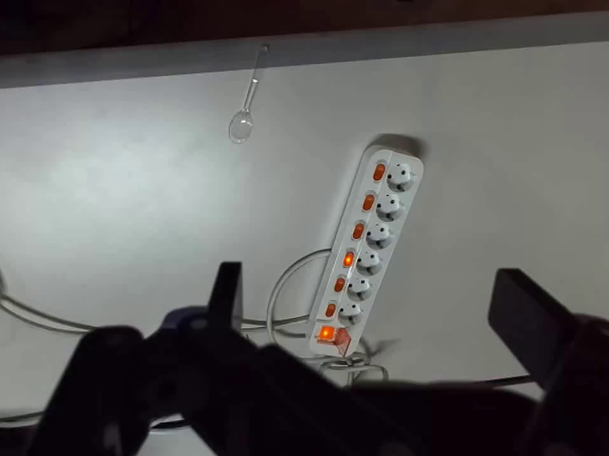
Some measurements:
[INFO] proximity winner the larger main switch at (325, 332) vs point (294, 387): Point (294, 387)
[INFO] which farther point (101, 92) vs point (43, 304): Point (43, 304)
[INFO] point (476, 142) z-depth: 0.650 metres
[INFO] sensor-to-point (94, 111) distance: 0.553 metres
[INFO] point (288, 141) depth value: 0.607 metres
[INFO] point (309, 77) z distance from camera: 0.577 metres
